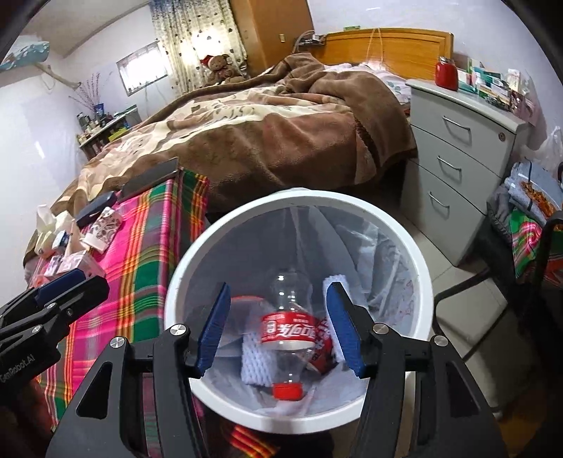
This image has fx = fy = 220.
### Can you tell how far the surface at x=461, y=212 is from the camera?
51.5 cm

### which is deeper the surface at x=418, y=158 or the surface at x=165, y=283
the surface at x=418, y=158

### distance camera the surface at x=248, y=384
19.5 cm

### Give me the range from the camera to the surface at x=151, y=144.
80.5 cm

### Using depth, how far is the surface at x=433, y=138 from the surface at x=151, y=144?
110.8 cm

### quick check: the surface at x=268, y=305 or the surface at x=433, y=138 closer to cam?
the surface at x=268, y=305

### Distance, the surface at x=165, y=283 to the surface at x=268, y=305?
12.2 cm

